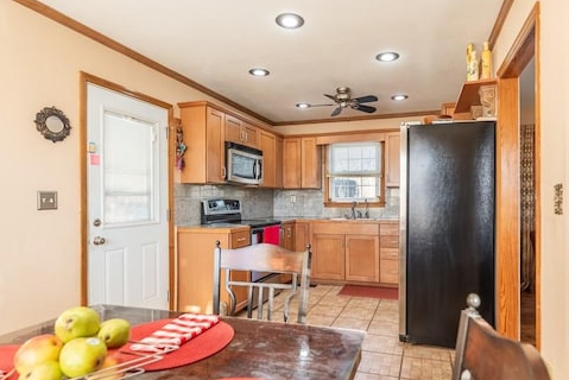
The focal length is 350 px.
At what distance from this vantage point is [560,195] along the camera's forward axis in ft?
4.41

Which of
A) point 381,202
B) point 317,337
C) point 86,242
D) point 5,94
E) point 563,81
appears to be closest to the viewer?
point 317,337

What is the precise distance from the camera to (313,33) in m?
2.62

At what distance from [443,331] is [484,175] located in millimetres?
1222

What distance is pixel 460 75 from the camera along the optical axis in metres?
3.34

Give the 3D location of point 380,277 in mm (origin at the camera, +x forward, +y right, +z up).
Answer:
(4399, 1240, -1121)

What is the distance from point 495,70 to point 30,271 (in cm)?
336

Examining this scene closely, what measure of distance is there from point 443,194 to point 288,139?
3098 mm

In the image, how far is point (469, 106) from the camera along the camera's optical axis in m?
3.07

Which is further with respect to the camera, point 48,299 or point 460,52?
point 460,52

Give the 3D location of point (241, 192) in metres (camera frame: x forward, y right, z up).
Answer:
(4.74, -0.55, -0.05)

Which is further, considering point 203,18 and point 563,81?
point 203,18

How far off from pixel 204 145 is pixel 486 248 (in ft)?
8.64

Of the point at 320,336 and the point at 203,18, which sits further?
the point at 203,18

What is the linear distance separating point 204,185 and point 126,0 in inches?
80.6

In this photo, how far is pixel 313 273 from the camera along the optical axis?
4.76 metres

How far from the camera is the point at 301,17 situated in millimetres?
2399

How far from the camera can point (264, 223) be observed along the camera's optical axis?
13.3ft

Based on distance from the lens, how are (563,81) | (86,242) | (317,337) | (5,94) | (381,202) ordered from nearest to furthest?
(317,337) < (563,81) < (5,94) < (86,242) < (381,202)

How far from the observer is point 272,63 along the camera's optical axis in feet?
10.6

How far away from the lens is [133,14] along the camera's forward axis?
2452 millimetres

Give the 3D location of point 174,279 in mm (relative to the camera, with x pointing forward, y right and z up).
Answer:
(3415, -1033, -855)

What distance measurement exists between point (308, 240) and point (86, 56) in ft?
10.6
